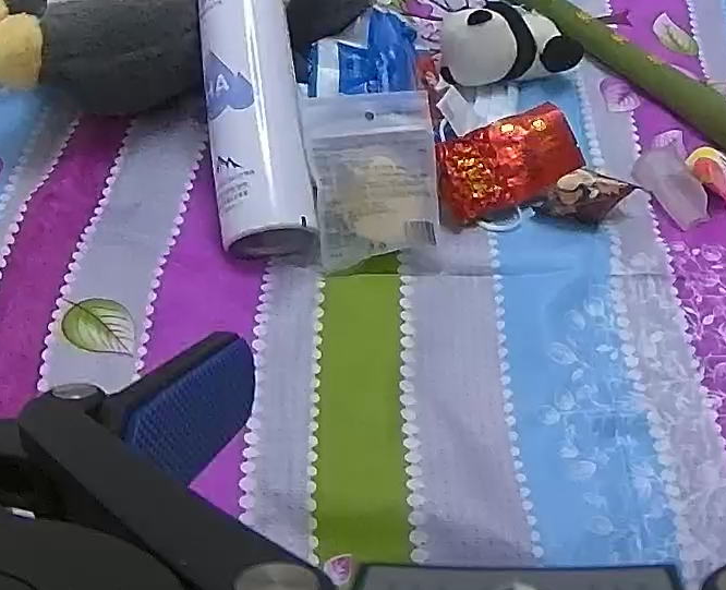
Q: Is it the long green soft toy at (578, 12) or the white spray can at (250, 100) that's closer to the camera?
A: white spray can
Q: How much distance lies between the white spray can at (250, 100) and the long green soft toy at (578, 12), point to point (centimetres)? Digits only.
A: 31.2
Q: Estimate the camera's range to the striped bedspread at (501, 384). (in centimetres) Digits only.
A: 44.2
